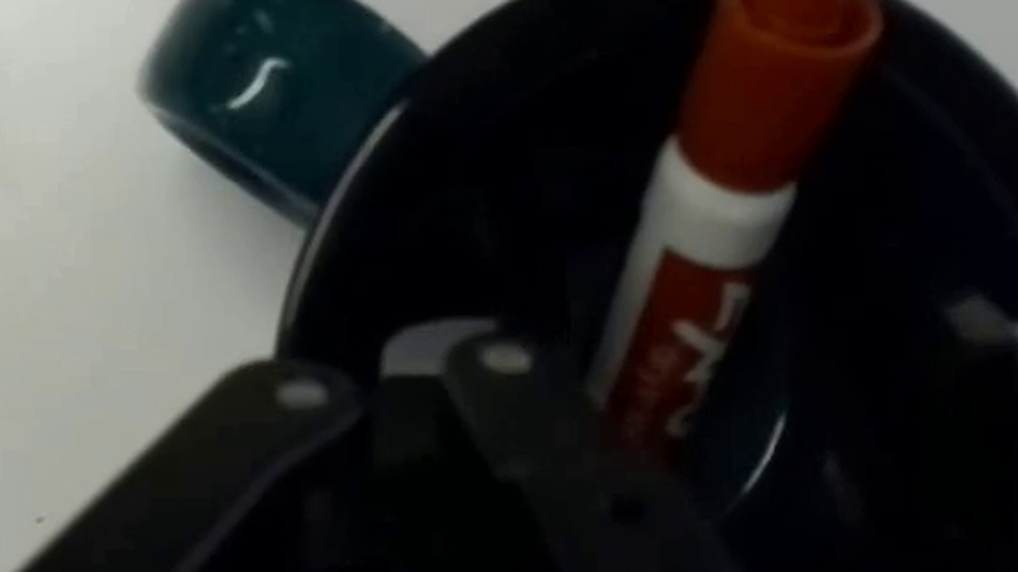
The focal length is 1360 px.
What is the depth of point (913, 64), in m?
0.164
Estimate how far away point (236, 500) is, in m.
0.104
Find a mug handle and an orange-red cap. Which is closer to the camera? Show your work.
Mug handle: pixel (277, 65), depth ~ 16.6 cm
Orange-red cap: pixel (797, 23), depth ~ 14.3 cm
Depths: 14.3 < 16.6
Closer to the camera: orange-red cap
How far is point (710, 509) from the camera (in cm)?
22.6
